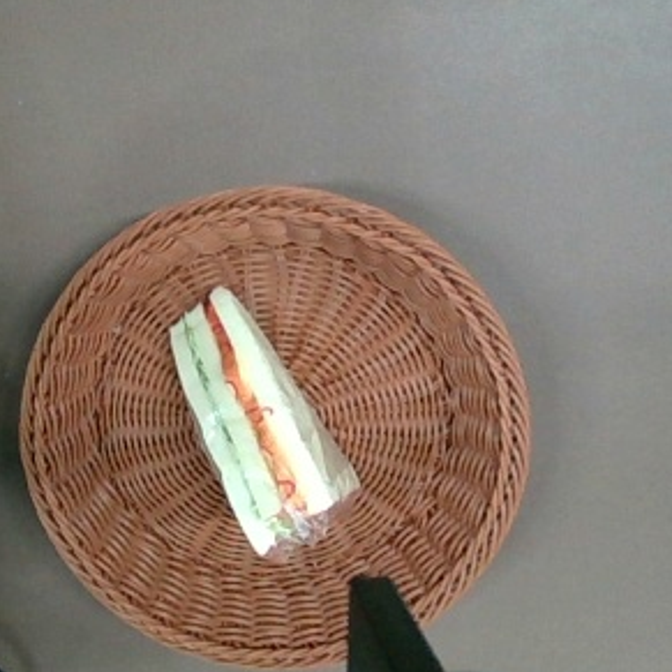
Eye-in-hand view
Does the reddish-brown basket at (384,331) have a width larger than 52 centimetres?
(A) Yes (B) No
B
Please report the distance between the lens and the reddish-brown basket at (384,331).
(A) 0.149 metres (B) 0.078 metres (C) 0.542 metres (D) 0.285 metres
C
